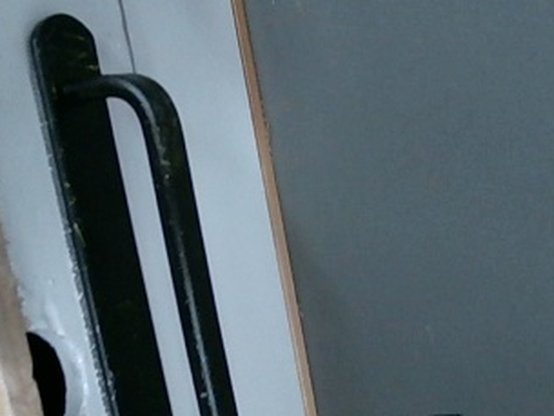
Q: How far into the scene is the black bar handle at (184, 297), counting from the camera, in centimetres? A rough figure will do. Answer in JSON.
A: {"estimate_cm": 21}
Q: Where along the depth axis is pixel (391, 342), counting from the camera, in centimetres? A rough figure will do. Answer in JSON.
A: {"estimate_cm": 37}
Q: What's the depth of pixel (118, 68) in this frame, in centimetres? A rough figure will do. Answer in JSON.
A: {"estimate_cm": 25}
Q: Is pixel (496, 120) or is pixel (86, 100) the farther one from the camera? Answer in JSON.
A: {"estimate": "pixel (496, 120)"}
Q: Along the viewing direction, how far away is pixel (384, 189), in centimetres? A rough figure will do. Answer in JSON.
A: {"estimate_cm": 35}
